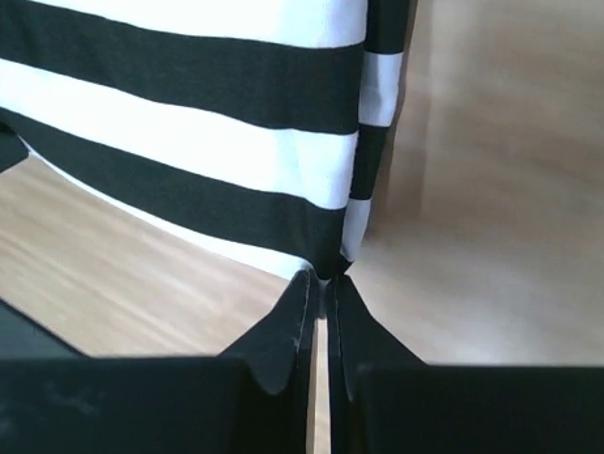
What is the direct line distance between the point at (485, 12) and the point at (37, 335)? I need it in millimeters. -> 346
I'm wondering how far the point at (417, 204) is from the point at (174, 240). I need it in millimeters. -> 111
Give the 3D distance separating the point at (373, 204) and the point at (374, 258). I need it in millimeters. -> 19
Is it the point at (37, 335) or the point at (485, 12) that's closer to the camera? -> point at (485, 12)
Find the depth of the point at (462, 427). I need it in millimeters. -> 32
